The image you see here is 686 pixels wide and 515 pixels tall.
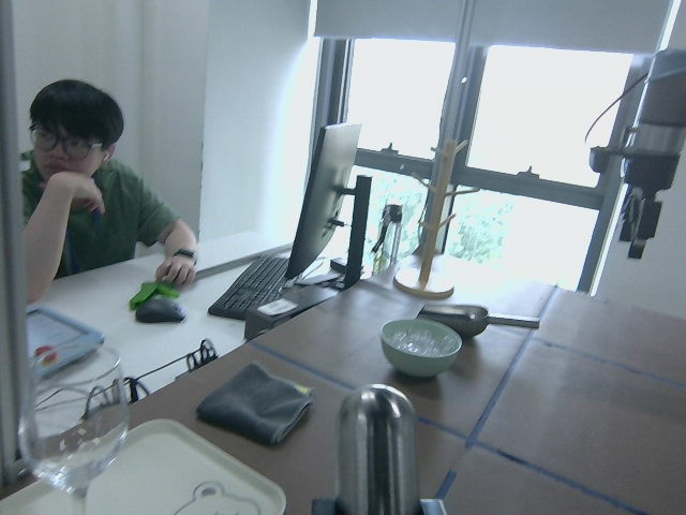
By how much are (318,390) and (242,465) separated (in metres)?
0.218

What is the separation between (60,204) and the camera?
112.8cm

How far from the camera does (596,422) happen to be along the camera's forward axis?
0.787 metres

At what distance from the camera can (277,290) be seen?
1.402 meters

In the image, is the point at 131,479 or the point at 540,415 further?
the point at 540,415

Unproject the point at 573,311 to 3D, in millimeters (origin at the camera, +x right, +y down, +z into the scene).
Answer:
(596, 133, 1291)

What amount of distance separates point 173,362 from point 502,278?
3.205 ft

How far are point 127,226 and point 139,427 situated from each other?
37.40 inches

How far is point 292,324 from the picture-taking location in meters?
1.010

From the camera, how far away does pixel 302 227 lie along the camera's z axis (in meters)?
1.063

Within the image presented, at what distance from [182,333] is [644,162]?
3.255ft

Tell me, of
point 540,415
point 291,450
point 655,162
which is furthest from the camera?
point 655,162

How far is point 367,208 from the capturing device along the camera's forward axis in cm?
126.7

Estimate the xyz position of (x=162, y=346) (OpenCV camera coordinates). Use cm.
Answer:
(-39.1, 18.5, 107.6)

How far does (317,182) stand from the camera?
3.568ft

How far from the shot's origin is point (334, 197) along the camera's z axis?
1.307 m

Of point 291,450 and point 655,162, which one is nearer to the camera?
point 291,450

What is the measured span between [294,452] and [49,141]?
0.969 metres

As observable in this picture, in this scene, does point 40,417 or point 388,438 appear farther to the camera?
point 40,417

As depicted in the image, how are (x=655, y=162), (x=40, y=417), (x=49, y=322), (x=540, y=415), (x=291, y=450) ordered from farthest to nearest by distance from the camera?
(x=49, y=322), (x=655, y=162), (x=540, y=415), (x=291, y=450), (x=40, y=417)

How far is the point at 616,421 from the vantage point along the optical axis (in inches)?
31.37

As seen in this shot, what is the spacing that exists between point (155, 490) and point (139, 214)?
108.2 cm

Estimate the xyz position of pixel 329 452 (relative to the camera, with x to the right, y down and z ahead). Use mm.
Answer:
(-18, 247, 643)
